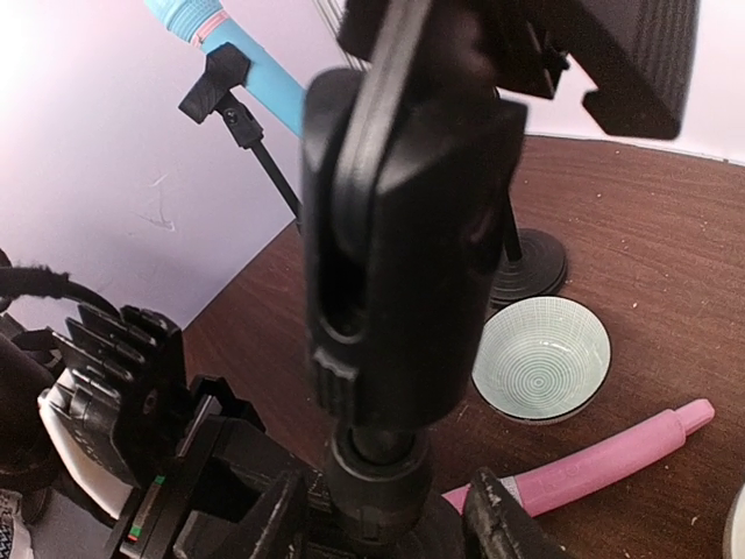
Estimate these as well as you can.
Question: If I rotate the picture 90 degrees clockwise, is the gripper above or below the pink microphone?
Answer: Above

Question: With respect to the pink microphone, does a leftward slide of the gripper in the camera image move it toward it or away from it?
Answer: Away from it

